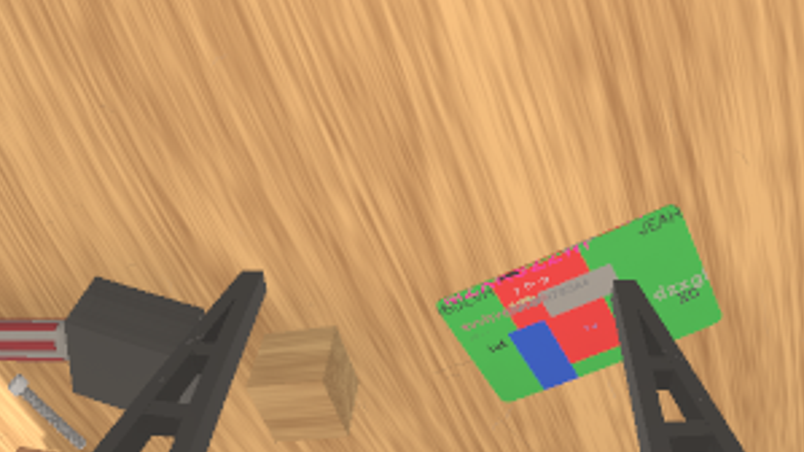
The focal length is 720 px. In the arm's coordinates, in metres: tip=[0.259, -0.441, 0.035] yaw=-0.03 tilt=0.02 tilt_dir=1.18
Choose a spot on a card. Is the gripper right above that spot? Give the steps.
Card: at (568, 305)
Where the gripper would land: (450, 146)
Gap right in the image ≈ 0.039 m
Gap up in the image ≈ -0.058 m
Image right, in the arm's axes = (cos(yaw), sin(yaw)) = (cos(-0.03), sin(-0.03)) = (1.000, -0.030)
Image up, in the arm's axes = (-sin(yaw), cos(yaw)) = (0.030, 1.000)
Move = gap right × image right + gap up × image up = 0.039 × (1.000, -0.030) + (-0.058) × (0.030, 1.000) = (0.037, -0.059) m
Target = tip + move = (0.259, -0.441) + (0.037, -0.059) = (0.296, -0.500) m
Distance to move = √(0.037² + (-0.059)²) = 0.070 m
Lined up (within 0.02 m)? 0.070 ≥ 0.02, so no
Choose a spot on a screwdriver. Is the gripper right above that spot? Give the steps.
Screwdriver: at (1, 340)
Where the gripper would land: (450, 146)
Gap right in the image ≈ -0.178 m
Gap up in the image ≈ -0.078 m
Image right, in the arm's axes = (cos(yaw), sin(yaw)) = (cos(-0.03), sin(-0.03)) = (1.000, -0.030)
Image up, in the arm's axes = (-sin(yaw), cos(yaw)) = (0.030, 1.000)
Move = gap right × image right + gap up × image up = -0.178 × (1.000, -0.030) + (-0.078) × (0.030, 1.000) = (-0.180, -0.073) m
Target = tip + move = (0.259, -0.441) + (-0.180, -0.073) = (0.079, -0.514) m
Distance to move = √((-0.180)² + (-0.073)²) = 0.194 m
Lined up (within 0.02 m)? 0.194 ≥ 0.02, so no
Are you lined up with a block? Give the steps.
Block: at (305, 386)
Where the gripper would land: (450, 146)
Gap right in the image ≈ -0.046 m
Gap up in the image ≈ -0.072 m
Image right, in the arm's axes = (cos(yaw), sin(yaw)) = (cos(-0.03), sin(-0.03)) = (1.000, -0.030)
Image up, in the arm's axes = (-sin(yaw), cos(yaw)) = (0.030, 1.000)
Move = gap right × image right + gap up × image up = -0.046 × (1.000, -0.030) + (-0.072) × (0.030, 1.000) = (-0.048, -0.071) m
Target = tip + move = (0.259, -0.441) + (-0.048, -0.071) = (0.211, -0.512) m
Distance to move = √((-0.048)² + (-0.071)²) = 0.086 m
Lined up (within 0.02 m)? 0.086 ≥ 0.02, so no
